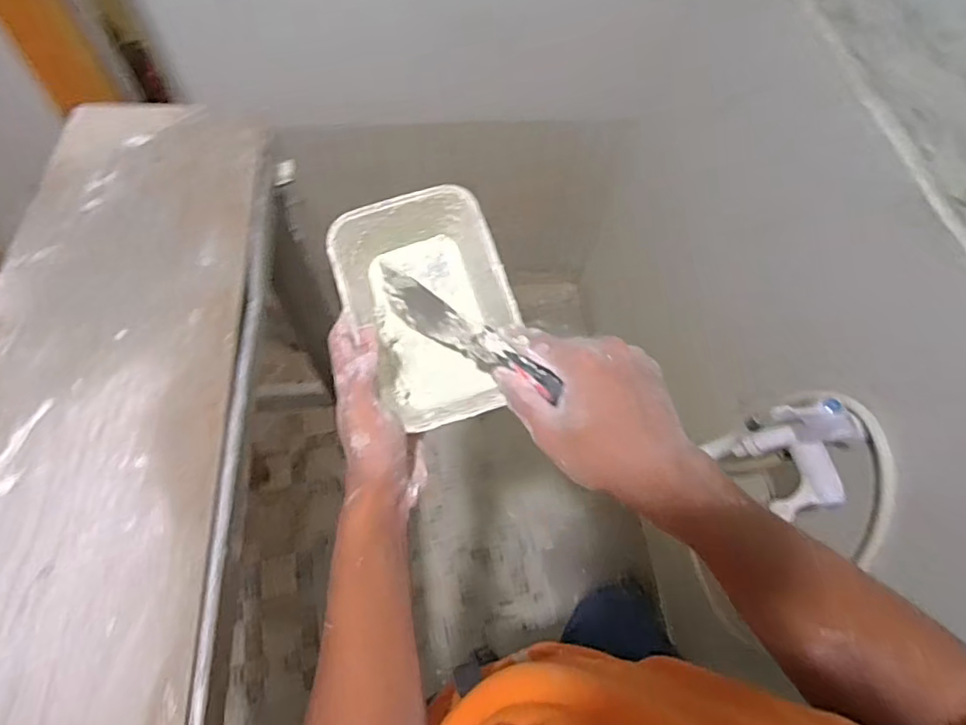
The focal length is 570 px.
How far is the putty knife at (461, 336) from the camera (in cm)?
42.9
